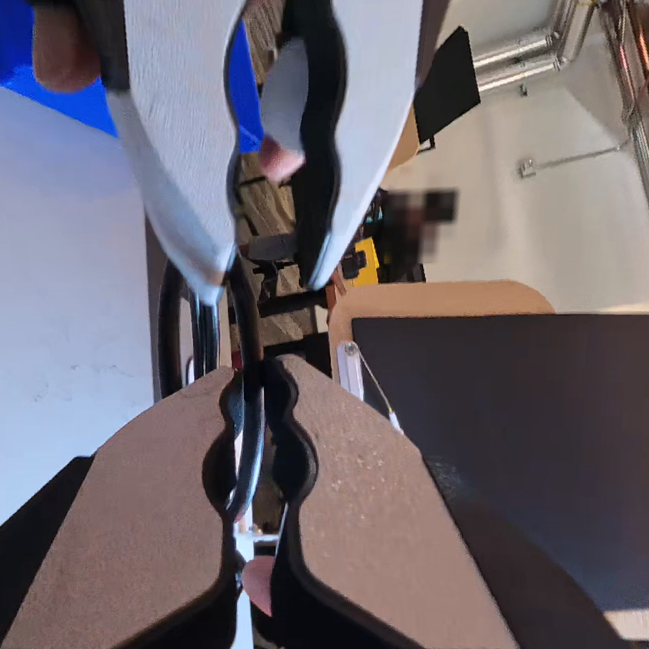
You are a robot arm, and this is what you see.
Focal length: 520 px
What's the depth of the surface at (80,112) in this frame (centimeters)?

Depth: 38.8 centimetres.

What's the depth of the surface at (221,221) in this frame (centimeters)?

Depth: 13.1 centimetres.

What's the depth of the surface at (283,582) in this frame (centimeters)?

Depth: 7.3 centimetres.

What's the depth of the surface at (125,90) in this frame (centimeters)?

Depth: 11.1 centimetres.

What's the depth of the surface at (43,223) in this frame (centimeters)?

Depth: 33.5 centimetres.

